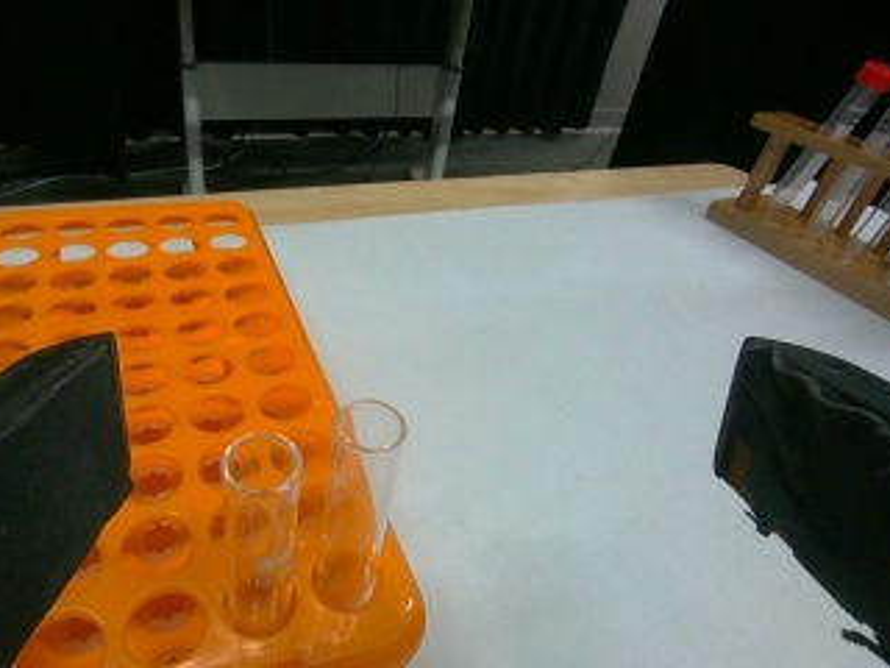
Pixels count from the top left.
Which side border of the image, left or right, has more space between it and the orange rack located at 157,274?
Right.

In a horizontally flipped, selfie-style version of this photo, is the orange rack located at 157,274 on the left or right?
Right.

